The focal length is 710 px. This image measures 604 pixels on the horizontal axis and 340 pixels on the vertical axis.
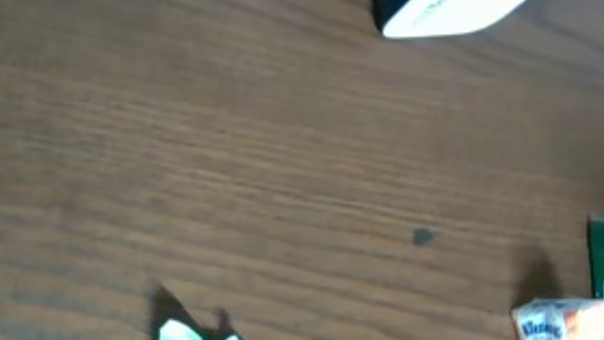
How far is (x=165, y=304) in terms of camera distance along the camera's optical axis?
36.6 cm

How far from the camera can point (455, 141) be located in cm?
48.1

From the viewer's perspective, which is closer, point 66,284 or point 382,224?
point 66,284

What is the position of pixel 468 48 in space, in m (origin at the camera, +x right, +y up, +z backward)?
(0.106, 0.079, -0.500)

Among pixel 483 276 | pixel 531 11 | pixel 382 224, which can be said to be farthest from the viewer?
pixel 531 11

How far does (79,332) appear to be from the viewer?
34.1cm

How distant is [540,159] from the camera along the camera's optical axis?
1.683 feet

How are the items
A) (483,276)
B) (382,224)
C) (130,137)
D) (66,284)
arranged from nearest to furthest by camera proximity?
(66,284) → (130,137) → (382,224) → (483,276)

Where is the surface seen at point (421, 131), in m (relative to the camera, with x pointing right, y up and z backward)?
(0.072, 0.024, -0.469)

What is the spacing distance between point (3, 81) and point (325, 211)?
0.647 feet

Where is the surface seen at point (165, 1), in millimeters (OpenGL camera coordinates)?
(-78, 96, -398)

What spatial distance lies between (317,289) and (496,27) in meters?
0.23

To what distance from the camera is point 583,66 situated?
0.55 meters

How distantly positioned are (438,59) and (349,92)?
7.4 centimetres

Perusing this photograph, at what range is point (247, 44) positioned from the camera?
419 millimetres

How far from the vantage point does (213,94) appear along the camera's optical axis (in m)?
0.40

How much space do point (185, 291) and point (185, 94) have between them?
11.0 centimetres

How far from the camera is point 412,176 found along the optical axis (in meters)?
0.46

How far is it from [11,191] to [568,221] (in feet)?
1.21

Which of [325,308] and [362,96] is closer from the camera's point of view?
[325,308]

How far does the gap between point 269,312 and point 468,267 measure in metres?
0.14

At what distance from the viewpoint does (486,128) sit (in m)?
0.49

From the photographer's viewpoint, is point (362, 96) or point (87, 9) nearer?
point (87, 9)
